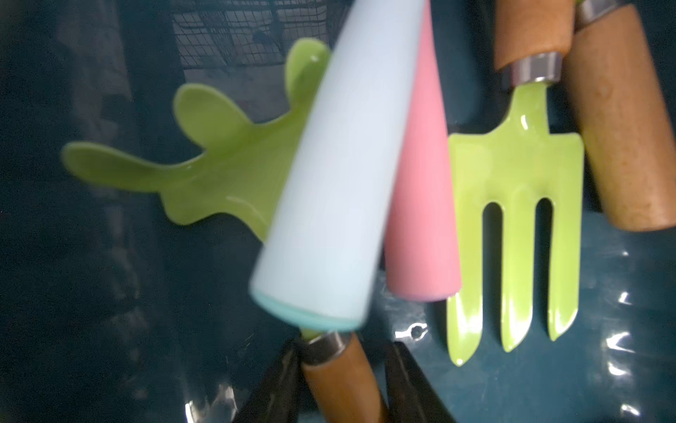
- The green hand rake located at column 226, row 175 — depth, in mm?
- Approx. 88 mm
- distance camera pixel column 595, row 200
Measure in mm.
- Approx. 111 mm
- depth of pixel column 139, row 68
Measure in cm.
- Approx. 8.4 cm
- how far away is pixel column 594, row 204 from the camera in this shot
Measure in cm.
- Approx. 11.1 cm
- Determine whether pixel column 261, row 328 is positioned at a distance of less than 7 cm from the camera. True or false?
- False
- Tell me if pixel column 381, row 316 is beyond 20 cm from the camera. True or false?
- False
